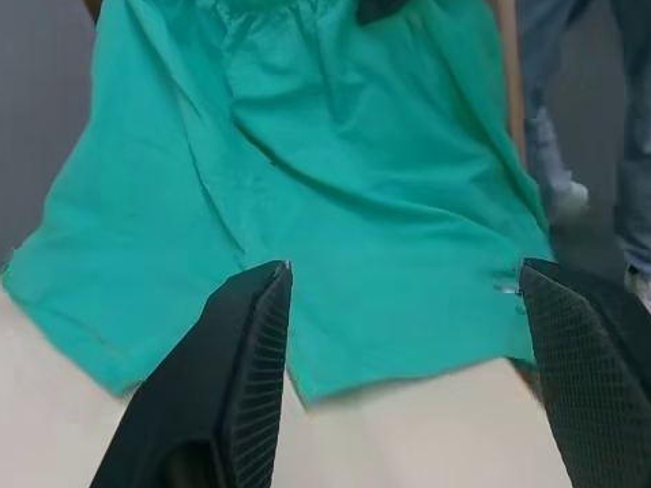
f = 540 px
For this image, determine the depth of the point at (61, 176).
Somewhere near 0.393m.
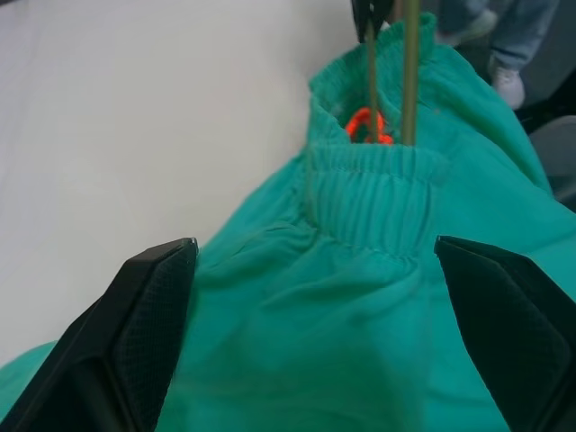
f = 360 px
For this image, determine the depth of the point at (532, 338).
Somewhere near 0.065m.
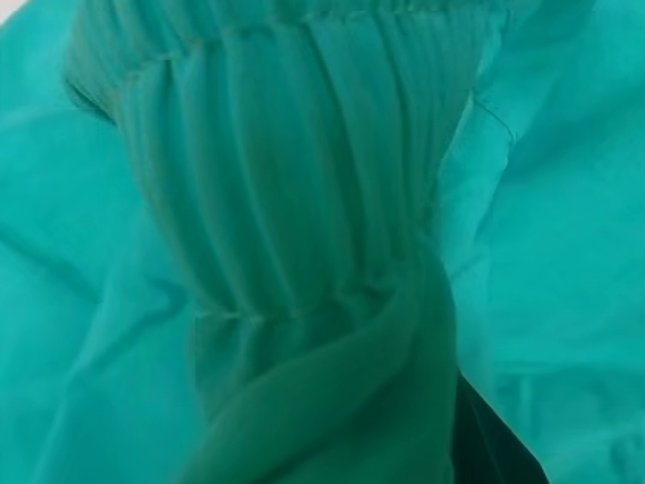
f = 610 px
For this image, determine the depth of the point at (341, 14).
Somewhere near 0.064m.
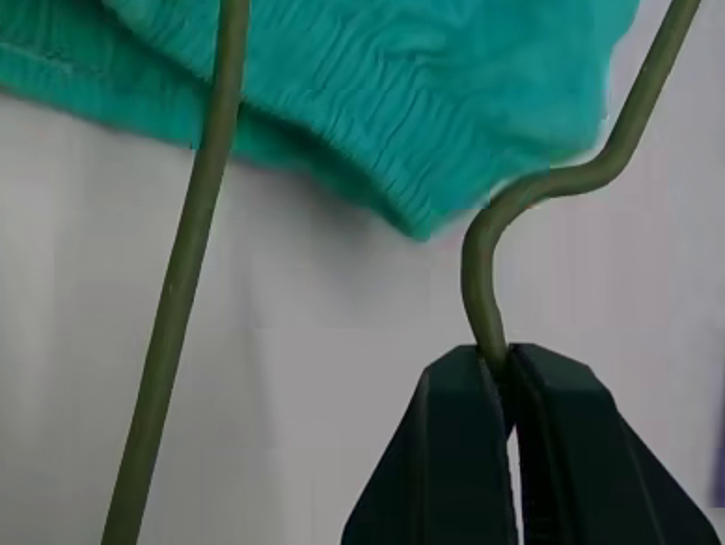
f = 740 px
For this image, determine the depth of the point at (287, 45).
Somewhere near 0.136m.
